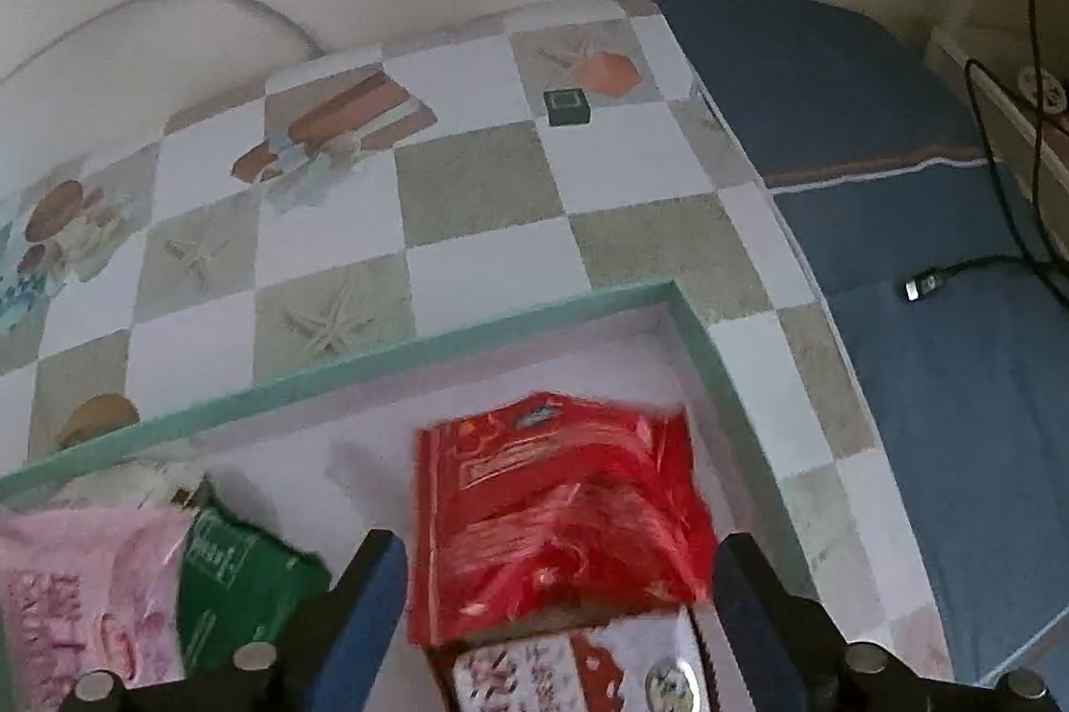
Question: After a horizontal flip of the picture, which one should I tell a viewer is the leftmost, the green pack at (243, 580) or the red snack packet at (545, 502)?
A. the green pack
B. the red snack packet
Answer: B

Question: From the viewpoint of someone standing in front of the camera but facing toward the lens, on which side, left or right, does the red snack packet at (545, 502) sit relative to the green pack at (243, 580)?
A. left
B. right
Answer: A

